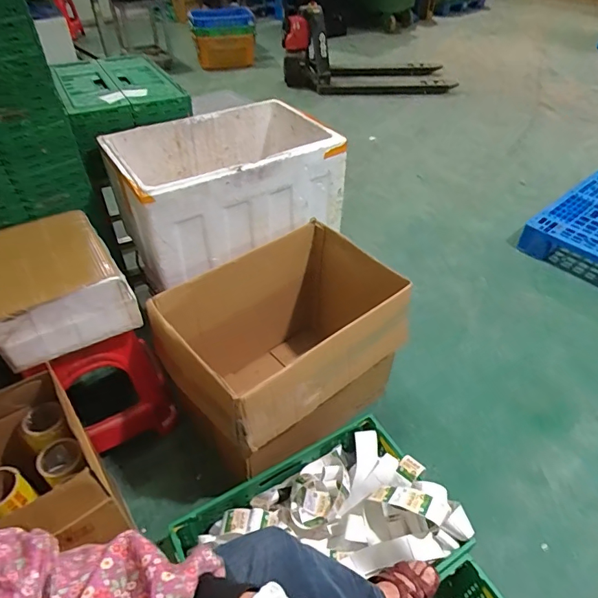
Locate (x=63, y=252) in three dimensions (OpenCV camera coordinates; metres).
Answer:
(-0.581, -0.114, 1.084)

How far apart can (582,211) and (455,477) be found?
1490mm

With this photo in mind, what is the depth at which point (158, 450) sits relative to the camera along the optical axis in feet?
4.486

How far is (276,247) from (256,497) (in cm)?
68.8

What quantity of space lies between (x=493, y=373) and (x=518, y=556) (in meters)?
0.595

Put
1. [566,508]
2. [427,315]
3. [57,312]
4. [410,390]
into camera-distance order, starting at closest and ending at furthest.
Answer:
[57,312]
[566,508]
[410,390]
[427,315]

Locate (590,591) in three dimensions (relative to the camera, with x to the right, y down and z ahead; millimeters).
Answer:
(714, 717, 1076)

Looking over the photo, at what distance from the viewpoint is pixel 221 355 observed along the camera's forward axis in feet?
4.955

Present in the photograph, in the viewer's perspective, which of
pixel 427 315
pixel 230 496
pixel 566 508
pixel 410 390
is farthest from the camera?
pixel 427 315

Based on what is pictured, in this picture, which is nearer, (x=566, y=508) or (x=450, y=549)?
(x=450, y=549)

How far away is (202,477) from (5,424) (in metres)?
0.530

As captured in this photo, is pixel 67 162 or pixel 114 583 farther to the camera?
pixel 67 162

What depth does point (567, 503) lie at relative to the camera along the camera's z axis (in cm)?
122.8

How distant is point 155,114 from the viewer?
153.4cm

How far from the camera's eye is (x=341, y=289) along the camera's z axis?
1.464 m

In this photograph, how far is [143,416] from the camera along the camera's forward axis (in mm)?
1288

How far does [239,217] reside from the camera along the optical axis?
51.60 inches

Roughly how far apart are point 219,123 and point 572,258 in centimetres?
168.0

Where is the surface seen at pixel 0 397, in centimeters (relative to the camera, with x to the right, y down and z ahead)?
(-64.4, 21.3, 94.7)

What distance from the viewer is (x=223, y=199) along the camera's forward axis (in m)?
1.231

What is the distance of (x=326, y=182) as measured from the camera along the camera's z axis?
1396mm

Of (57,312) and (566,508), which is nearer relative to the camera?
(57,312)

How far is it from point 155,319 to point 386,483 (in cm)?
71.3
